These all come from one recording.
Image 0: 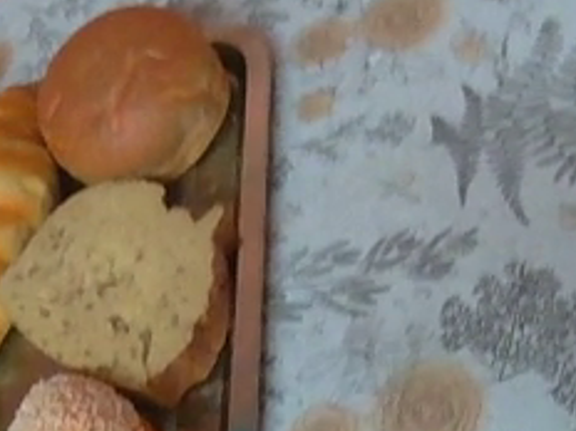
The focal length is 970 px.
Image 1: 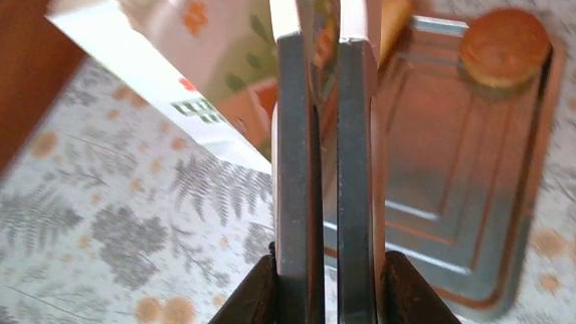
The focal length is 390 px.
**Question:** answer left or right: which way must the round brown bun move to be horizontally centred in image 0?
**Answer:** Right.

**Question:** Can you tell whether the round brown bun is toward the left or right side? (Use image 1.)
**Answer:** Right.

